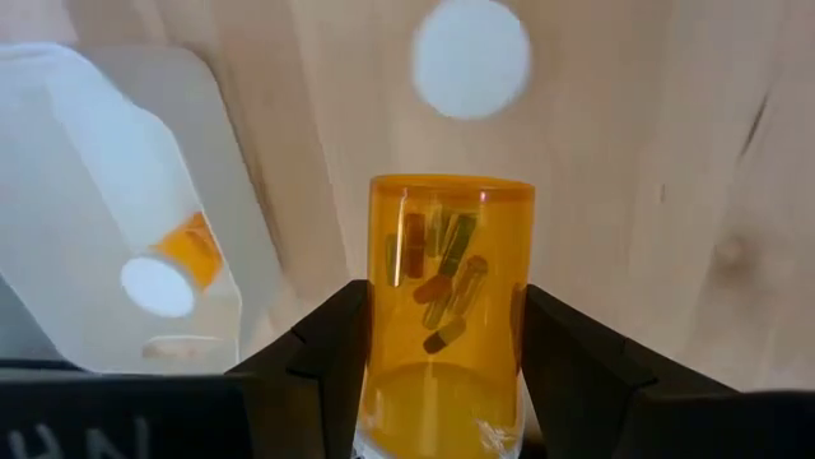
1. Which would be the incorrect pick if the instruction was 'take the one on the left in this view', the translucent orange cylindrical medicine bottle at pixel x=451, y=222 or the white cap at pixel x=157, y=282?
The translucent orange cylindrical medicine bottle
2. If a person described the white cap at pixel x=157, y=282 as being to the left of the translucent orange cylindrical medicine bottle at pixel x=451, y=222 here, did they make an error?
No
